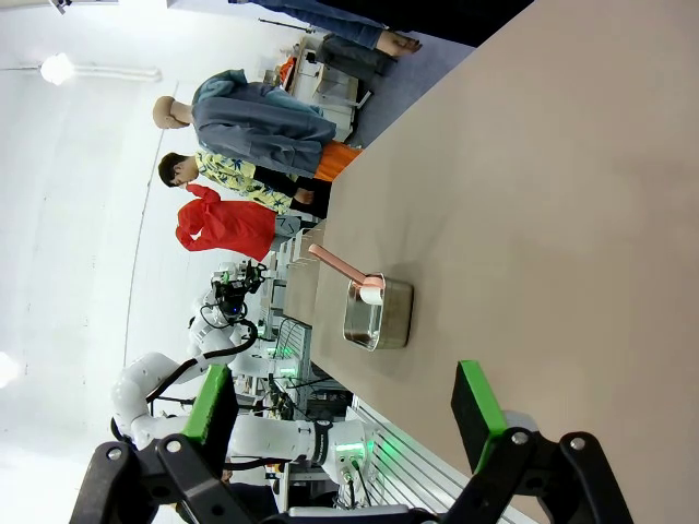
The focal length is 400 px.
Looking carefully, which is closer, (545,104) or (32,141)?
(545,104)

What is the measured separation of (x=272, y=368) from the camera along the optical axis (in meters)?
2.246

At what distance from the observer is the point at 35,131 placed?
3.518 meters

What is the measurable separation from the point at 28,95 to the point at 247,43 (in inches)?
116.13

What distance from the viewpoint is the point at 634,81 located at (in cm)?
26.3

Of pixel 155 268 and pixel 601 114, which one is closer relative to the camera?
pixel 601 114

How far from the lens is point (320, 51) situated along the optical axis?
3.110 metres

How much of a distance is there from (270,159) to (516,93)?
1566 millimetres

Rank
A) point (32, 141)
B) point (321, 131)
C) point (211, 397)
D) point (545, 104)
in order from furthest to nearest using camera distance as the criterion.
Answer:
point (32, 141) → point (321, 131) → point (545, 104) → point (211, 397)

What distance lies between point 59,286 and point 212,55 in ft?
10.482

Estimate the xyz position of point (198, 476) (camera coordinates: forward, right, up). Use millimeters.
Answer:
(82, -37, -50)

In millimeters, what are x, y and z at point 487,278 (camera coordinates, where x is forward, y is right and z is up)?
(454, 163, -11)

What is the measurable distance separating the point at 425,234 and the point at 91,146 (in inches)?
184.12

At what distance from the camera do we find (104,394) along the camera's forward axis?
3.837 metres

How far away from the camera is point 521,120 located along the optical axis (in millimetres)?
424

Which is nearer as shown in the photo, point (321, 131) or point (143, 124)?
point (321, 131)

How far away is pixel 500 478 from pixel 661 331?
0.245m

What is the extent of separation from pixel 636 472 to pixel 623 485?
0.62 inches

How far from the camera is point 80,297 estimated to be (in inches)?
148.68

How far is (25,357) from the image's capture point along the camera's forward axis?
3.486 m

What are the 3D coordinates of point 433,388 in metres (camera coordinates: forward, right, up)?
(0.526, 0.114, -0.164)

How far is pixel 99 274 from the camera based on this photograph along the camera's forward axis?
386.4 centimetres

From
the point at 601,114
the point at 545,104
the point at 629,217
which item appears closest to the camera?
the point at 629,217
